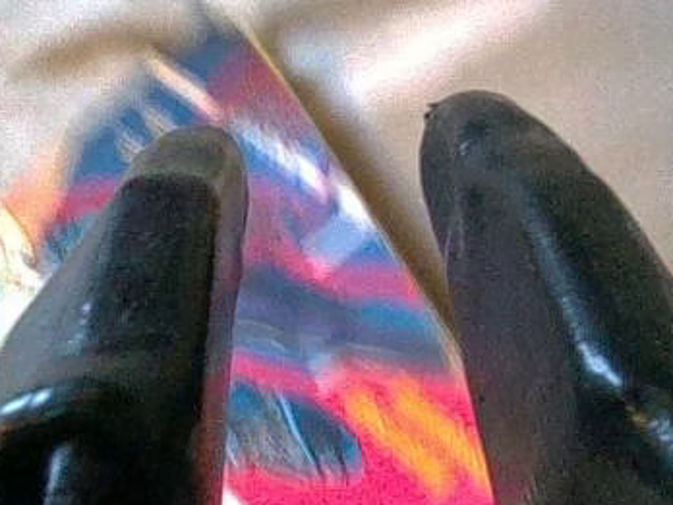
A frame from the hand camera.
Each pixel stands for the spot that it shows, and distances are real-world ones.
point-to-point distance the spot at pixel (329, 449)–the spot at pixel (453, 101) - 3.7 in
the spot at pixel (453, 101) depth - 3.7 in
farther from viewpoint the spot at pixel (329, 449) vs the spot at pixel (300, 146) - the spot at pixel (300, 146)
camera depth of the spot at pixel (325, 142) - 7.6 in
